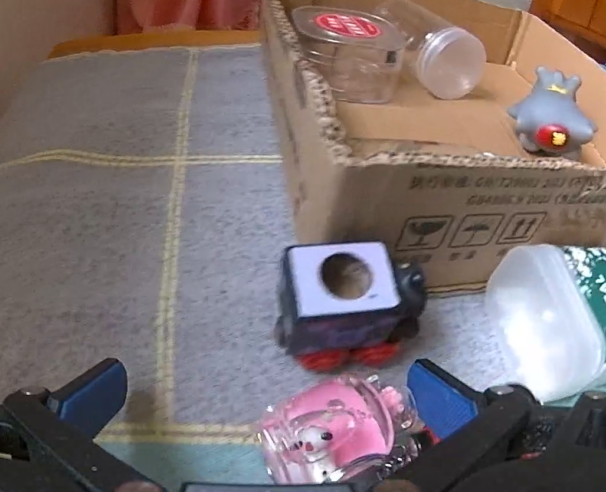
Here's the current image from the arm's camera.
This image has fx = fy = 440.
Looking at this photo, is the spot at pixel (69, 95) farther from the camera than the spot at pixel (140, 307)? Yes.
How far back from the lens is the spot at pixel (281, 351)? Around 17.0 cm.
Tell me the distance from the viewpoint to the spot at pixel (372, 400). Around 12.5 cm.
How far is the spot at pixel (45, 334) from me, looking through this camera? Around 15.5 cm.
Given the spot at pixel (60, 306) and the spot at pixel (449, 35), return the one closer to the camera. The spot at pixel (60, 306).
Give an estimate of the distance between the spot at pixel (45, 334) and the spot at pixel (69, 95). Around 19.0 cm.
